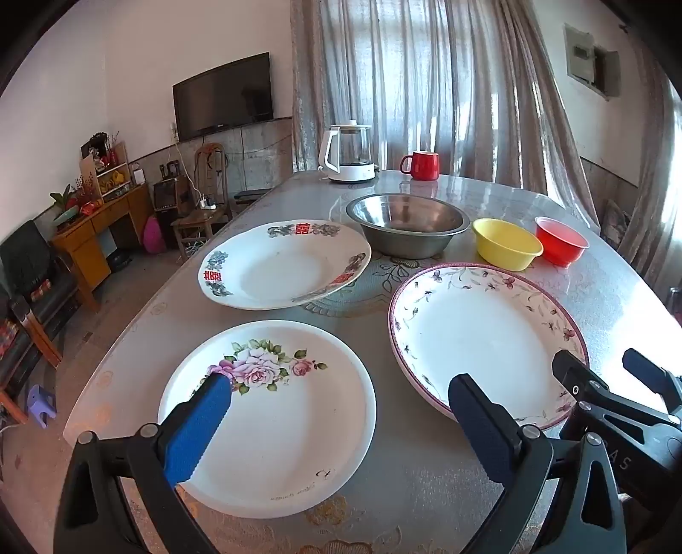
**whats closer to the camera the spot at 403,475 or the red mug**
The spot at 403,475.

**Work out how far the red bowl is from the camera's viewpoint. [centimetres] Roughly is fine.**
About 29 cm from the camera.

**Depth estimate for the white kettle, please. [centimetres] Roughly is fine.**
It's 63 cm away.

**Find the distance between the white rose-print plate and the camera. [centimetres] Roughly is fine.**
Roughly 17 cm.

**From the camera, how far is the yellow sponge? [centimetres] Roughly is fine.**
No yellow sponge in view, so I can't say.

